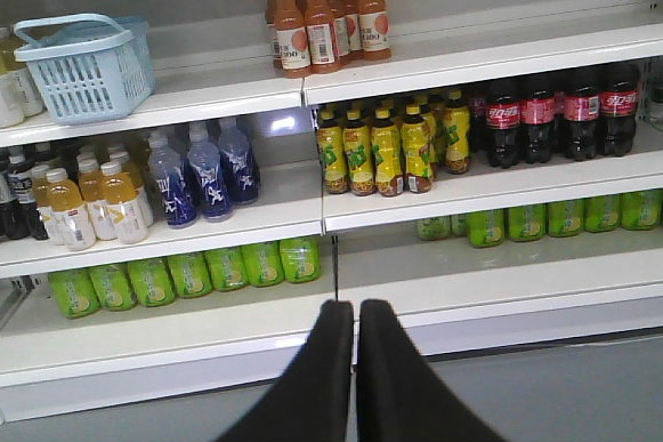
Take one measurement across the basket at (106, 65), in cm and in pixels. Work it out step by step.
Real size ≈ 25.3 cm
Edges: (31, 74), (151, 60)
Size in the image = sqrt((151 - 31)^2 + (74 - 60)^2) = 121 px
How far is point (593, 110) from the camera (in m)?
1.31
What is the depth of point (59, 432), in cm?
134.8
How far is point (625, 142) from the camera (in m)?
1.35
